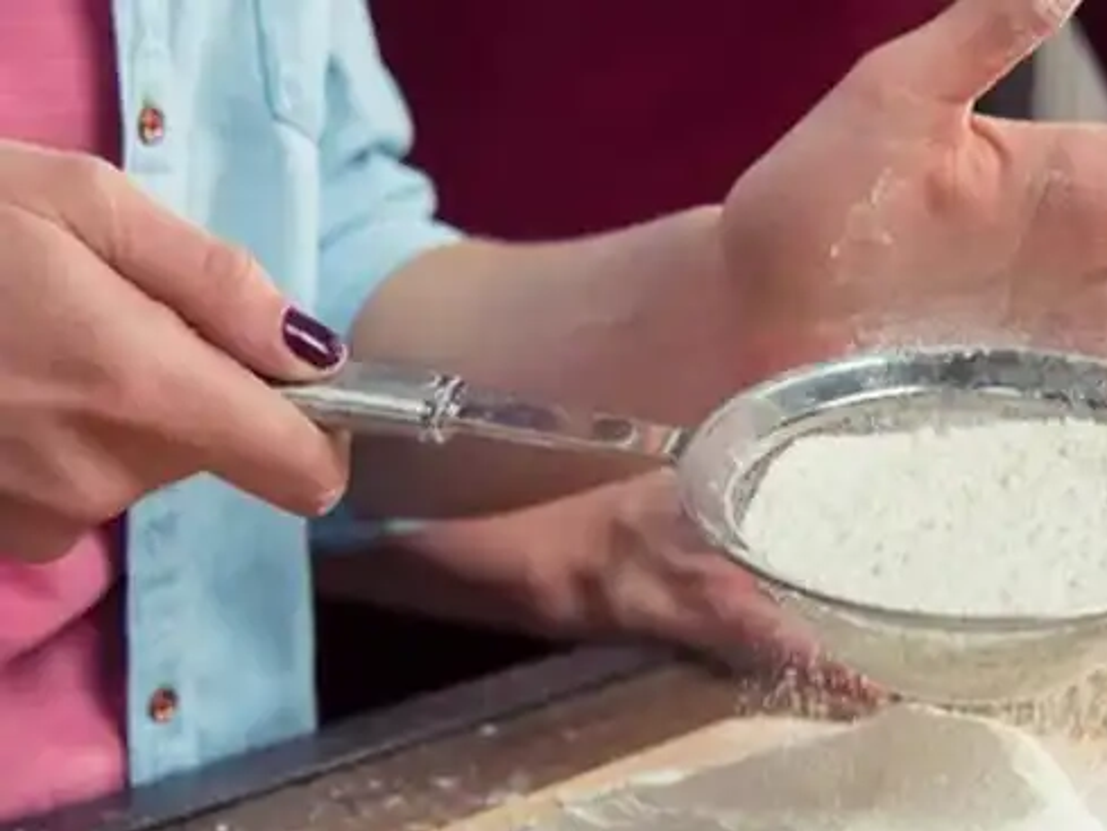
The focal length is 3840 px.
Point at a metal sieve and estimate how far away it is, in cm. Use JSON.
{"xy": [856, 410], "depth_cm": 95.6}
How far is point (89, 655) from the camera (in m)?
0.99
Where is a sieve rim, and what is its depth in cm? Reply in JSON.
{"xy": [947, 621], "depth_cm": 86.6}
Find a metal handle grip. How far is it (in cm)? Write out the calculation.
Location: (383, 401)
Endpoints: (277, 388), (460, 404)
Apparent size = sqrt((460 - 277)^2 + (404 - 388)^2) = 184 px
Actual size: about 4.2 cm
Distance = focal length * actual size / apparent size = 3840 * 4.2 / 184 = 87.7 cm
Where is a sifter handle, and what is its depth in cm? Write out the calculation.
Location: (467, 415)
Endpoints: (277, 388), (684, 442)
Apparent size = sqrt((684 - 277)^2 + (442 - 388)^2) = 411 px
Actual size: about 9.4 cm
Distance = focal length * actual size / apparent size = 3840 * 9.4 / 411 = 87.8 cm
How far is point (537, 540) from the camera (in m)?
1.09
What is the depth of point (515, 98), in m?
1.22
